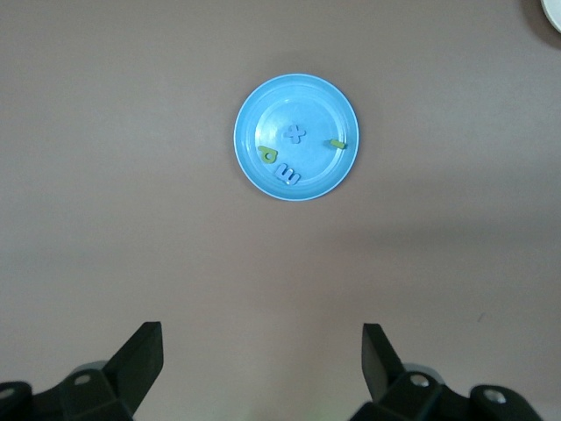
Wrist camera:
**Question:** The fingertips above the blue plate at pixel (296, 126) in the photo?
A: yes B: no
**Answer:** B

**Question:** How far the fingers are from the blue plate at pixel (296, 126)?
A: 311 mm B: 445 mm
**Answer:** B

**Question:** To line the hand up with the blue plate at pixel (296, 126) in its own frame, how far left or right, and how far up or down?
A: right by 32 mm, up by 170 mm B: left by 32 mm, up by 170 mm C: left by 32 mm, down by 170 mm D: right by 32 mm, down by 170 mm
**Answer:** A

